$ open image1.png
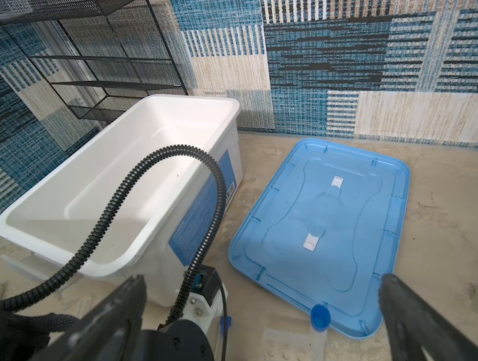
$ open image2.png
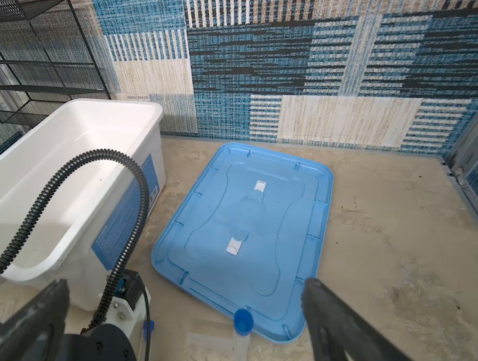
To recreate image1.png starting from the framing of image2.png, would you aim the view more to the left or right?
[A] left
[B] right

[A] left

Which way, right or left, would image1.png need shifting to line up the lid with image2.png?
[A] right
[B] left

[B] left

